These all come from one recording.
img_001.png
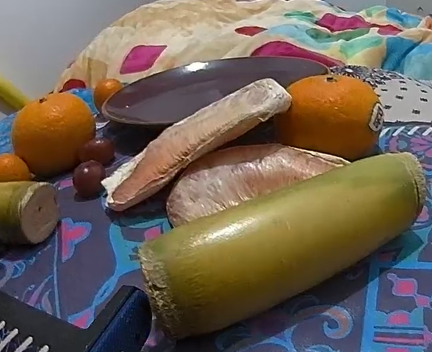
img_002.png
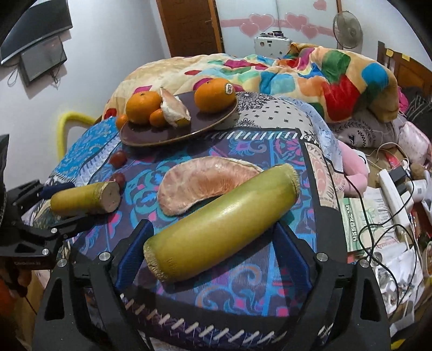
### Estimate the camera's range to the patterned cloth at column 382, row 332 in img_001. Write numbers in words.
one hundred eight millimetres

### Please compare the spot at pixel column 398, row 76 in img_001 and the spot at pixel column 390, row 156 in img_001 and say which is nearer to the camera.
the spot at pixel column 390, row 156 in img_001

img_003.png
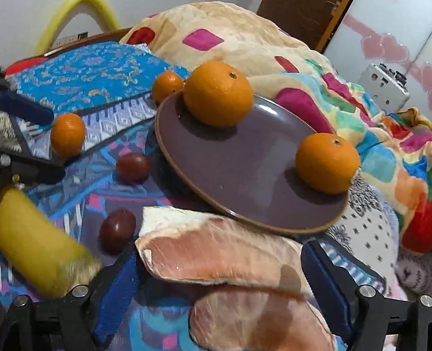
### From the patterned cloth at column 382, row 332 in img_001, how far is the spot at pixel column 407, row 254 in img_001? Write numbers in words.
forty-one millimetres

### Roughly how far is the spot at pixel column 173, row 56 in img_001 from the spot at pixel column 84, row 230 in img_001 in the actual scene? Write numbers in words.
five hundred forty-three millimetres

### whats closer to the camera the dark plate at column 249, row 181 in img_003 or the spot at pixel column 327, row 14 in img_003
the dark plate at column 249, row 181 in img_003

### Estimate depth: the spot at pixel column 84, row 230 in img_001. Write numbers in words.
one hundred eighty-nine millimetres

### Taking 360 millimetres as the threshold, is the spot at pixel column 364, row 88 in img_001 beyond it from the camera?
no

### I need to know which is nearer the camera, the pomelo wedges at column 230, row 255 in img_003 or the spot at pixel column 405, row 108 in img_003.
the pomelo wedges at column 230, row 255 in img_003

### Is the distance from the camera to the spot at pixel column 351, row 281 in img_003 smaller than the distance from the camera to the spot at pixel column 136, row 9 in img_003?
yes

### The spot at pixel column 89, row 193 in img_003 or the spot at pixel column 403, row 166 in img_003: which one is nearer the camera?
the spot at pixel column 89, row 193 in img_003

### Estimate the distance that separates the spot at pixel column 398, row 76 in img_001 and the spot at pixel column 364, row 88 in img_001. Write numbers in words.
one hundred forty-four millimetres

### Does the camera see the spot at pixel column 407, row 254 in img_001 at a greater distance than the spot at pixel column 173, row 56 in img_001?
no

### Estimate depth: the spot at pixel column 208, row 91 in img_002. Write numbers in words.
two hundred ten millimetres

